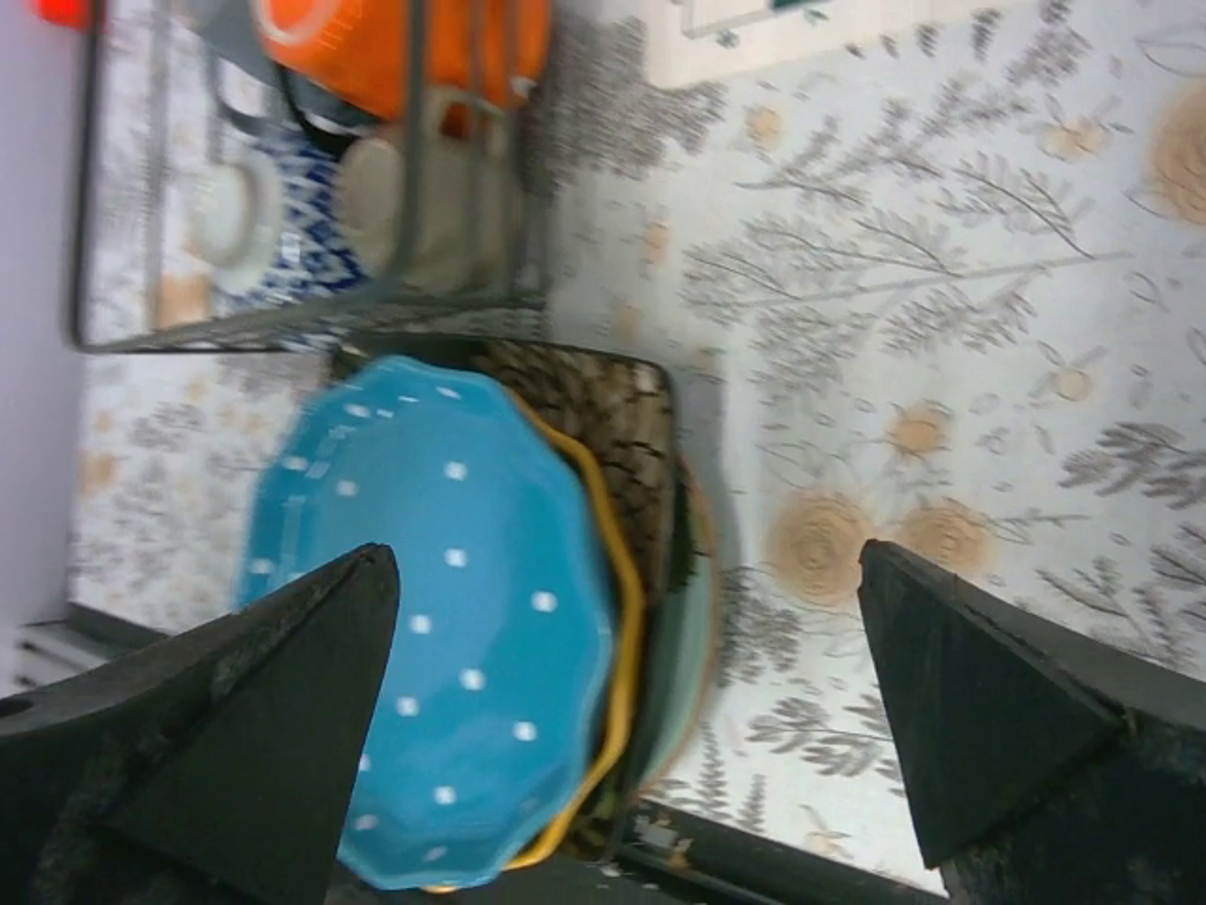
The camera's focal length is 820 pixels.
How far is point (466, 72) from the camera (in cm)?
31.8
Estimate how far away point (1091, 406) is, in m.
0.246
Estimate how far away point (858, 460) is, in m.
0.287
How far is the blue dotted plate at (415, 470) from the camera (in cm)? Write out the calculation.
Real span ~ 18.6 cm
Opposite edges: (347, 385), (527, 840)
Span in the image = sqrt((527 - 347)**2 + (840 - 385)**2) = 489 px
Distance from the camera = focal length * real span / span in the image = 820 * 18.6 / 489 = 31.2 cm
